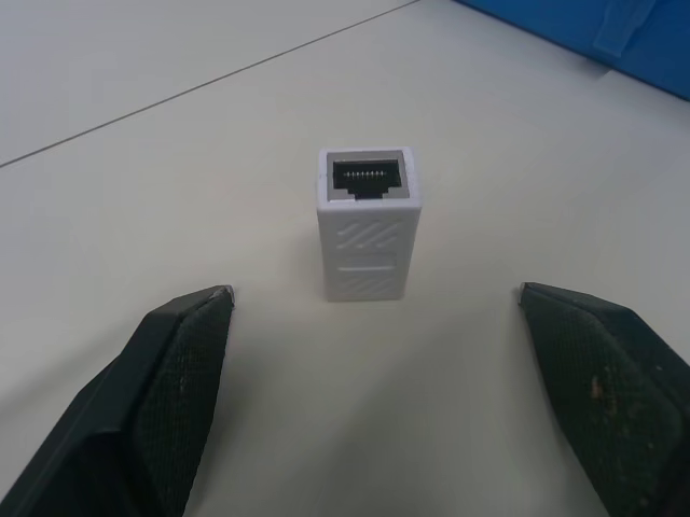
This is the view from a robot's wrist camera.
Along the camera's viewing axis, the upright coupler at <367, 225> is 9.0 cm out.
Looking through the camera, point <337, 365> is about 10.1 cm away.
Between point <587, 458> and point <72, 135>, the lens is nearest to point <587, 458>.
